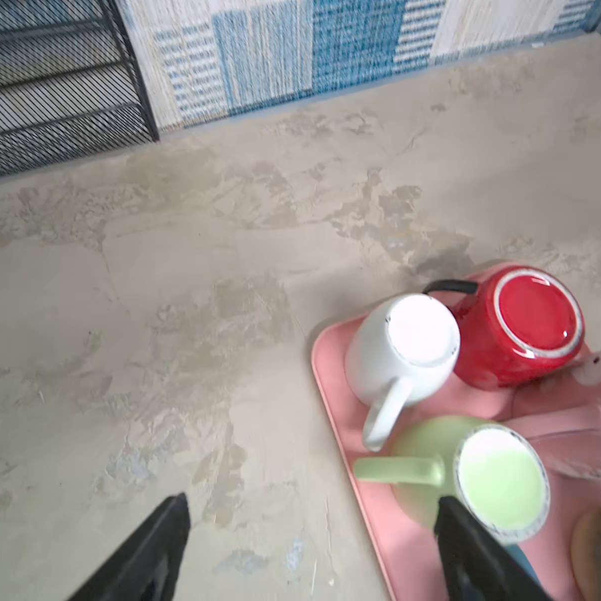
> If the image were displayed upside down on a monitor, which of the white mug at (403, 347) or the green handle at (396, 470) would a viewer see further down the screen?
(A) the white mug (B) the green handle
A
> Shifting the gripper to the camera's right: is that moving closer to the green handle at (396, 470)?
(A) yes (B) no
A
